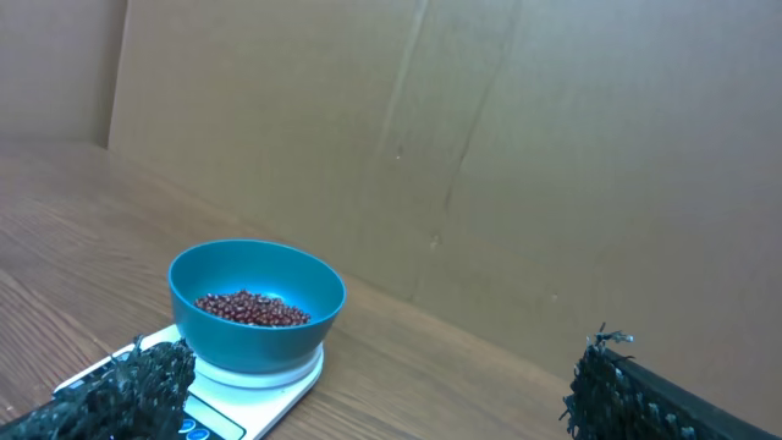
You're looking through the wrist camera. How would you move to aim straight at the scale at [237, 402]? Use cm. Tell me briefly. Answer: Just 13.1cm left and 21.5cm down.
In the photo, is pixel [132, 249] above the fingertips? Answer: Yes.
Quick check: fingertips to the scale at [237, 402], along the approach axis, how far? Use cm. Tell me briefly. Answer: 17.0cm more.
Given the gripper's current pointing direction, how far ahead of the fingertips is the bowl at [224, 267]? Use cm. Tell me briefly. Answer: About 30.5cm.
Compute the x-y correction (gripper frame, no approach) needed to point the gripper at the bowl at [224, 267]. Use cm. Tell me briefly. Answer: It's 18.4cm left and 16.1cm down in the gripper's frame.
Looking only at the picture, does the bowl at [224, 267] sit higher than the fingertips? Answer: Yes.
